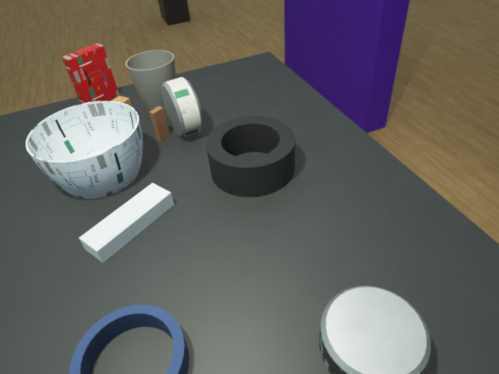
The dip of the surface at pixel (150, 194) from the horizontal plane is 0 degrees.
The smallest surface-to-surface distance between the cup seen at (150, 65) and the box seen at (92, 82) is 7.7 centimetres.
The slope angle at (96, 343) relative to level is 90 degrees.
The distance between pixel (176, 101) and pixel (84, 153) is 16.1 centimetres.
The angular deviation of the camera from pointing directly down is 48 degrees.
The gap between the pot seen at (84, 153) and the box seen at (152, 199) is 3.7 centimetres.
